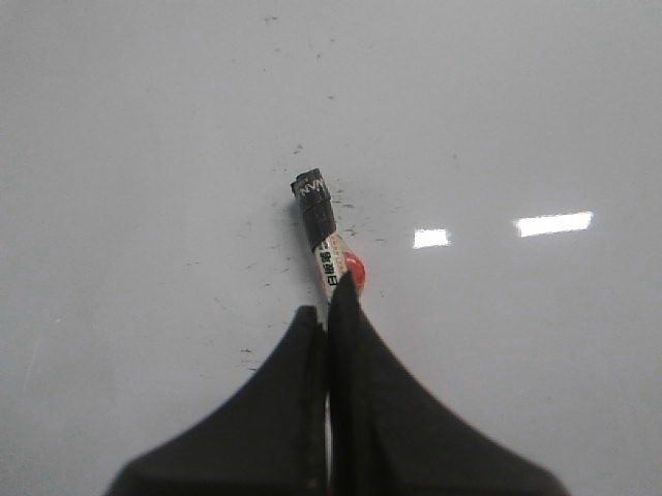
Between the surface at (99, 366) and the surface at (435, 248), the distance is 0.234 m.
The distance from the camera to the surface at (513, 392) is 0.310 m.
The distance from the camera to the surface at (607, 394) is 0.304 m.
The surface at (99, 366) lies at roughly 0.338 m from the camera.
